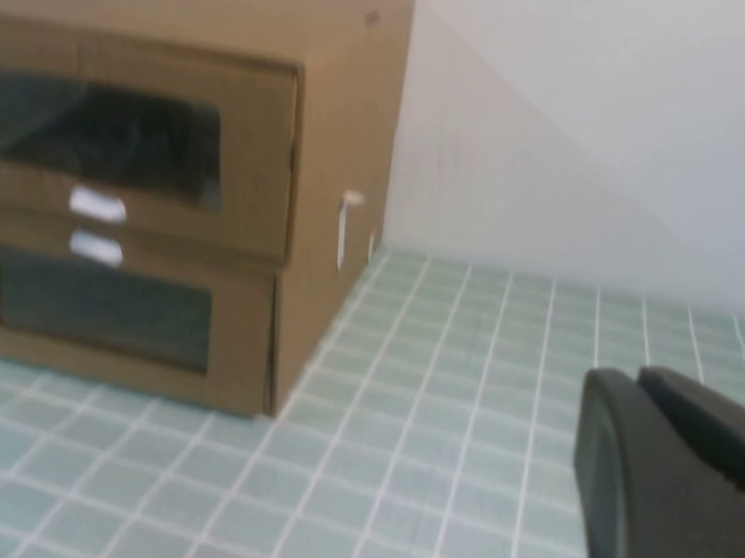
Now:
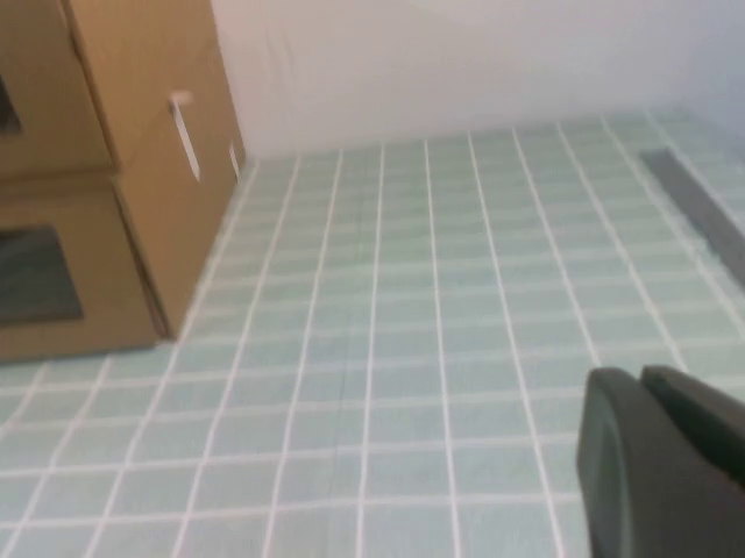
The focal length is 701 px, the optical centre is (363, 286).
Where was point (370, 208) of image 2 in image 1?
[484, 339]
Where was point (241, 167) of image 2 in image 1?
[374, 252]
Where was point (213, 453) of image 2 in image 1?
[281, 556]
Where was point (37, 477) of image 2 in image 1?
[122, 519]
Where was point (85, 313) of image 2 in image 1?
[208, 371]
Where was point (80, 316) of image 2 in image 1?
[204, 373]
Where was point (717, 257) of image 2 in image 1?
out of view
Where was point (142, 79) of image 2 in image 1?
[327, 183]
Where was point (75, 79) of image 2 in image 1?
[278, 185]
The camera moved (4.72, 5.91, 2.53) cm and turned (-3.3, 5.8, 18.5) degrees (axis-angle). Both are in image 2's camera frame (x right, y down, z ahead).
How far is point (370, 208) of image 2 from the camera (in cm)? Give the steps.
Match in image 1: (484, 339)
Lens distortion: small
Corrected for the turn = (484, 339) rotated by (3.3, -5.8, -18.5) degrees = (417, 270)
Disparity in y = 270 - 208 = 62 px
Pixels from centre = 270 - 286 = -16 px
Depth = (focal length * move down - pixels from centre * move ahead) / disparity = (701 * 5.91 - (-16) * 2.53) / 62 = (4142.91 - (-40.48)) / 62 = 4183.39 / 62 = 67.5 cm
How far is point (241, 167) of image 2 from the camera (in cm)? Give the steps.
Match in image 1: (374, 252)
Lens distortion: small
Corrected for the turn = (374, 252) rotated by (3.3, -5.8, -18.5) degrees = (286, 221)
Disparity in y = 221 - 167 = 54 px
Pixels from centre = 221 - 286 = -65 px
Depth = (focal length * move down - pixels from centre * move ahead) / disparity = (701 * 5.91 - (-65) * 2.53) / 54 = (4142.91 - (-164.45)) / 54 = 4307.36 / 54 = 79.8 cm
